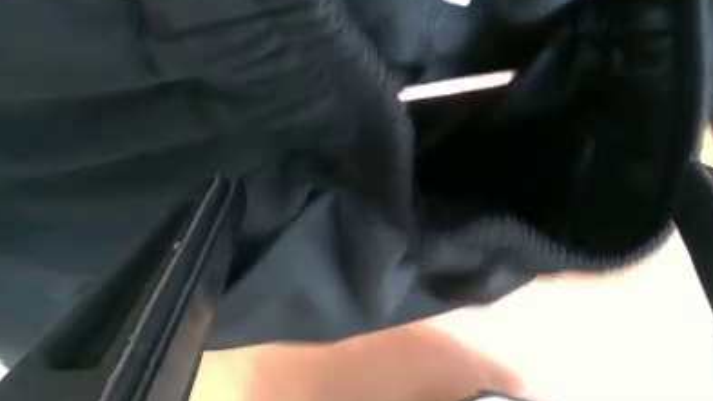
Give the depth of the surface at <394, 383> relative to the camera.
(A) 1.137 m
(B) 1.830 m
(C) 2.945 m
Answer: A
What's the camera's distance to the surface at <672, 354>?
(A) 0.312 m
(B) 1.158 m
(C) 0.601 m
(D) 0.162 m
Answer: B
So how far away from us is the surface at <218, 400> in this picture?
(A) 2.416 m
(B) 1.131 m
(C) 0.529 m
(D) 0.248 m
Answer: B
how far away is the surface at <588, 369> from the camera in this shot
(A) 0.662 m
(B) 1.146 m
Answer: B
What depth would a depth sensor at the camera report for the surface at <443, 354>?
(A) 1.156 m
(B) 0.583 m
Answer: A
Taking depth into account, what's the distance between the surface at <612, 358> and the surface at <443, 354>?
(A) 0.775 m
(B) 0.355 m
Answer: B
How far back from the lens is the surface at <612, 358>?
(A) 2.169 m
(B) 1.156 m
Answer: B
